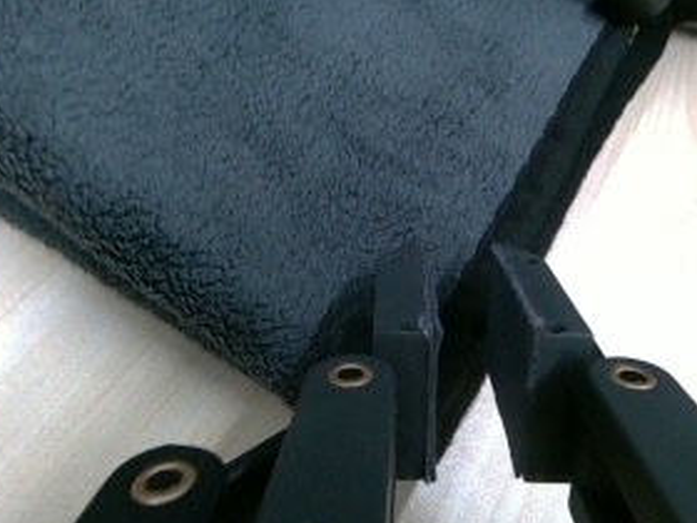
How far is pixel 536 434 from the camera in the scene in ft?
0.24

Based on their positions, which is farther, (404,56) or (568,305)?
(404,56)

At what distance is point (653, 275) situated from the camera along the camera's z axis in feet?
0.47

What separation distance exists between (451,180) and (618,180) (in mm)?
60

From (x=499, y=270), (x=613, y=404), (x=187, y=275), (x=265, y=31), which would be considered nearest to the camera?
(x=613, y=404)

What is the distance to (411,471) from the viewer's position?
0.250 feet

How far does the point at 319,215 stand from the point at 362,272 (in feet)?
0.09

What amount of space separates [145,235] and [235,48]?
0.173ft

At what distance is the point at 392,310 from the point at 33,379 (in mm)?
75

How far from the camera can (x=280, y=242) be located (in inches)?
4.65

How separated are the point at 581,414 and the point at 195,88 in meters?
0.11

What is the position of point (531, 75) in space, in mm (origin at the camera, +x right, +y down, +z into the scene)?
(53, -54, 150)

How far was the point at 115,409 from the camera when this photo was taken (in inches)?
4.36

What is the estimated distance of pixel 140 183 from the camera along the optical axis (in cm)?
11.5

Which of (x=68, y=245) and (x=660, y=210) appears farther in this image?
(x=660, y=210)

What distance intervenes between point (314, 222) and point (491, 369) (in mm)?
50

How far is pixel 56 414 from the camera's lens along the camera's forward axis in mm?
109

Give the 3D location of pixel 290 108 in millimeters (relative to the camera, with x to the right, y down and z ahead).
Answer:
(-13, -36, 130)

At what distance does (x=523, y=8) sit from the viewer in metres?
0.16

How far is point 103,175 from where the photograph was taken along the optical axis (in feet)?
0.37

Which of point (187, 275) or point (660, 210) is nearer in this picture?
point (187, 275)

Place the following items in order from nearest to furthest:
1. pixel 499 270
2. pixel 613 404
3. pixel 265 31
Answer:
1. pixel 613 404
2. pixel 499 270
3. pixel 265 31

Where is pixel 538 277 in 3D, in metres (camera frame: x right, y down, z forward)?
(0.031, 0.003, 0.085)
